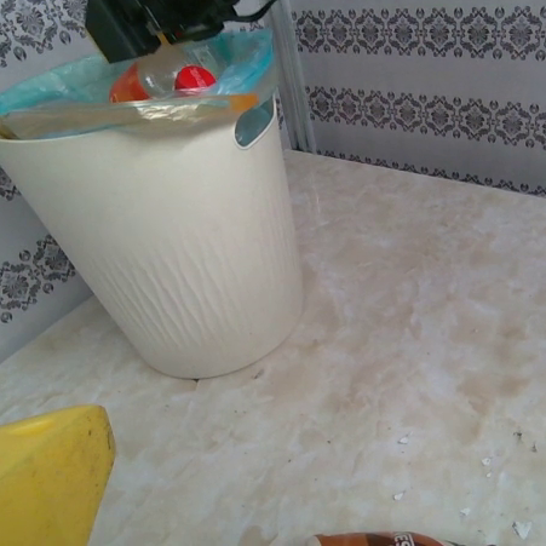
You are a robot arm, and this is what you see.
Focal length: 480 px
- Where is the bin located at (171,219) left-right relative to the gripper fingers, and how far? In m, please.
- left by 0.130 meters
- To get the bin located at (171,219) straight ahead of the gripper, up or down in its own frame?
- down
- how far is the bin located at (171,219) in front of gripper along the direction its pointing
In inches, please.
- 11.4 inches
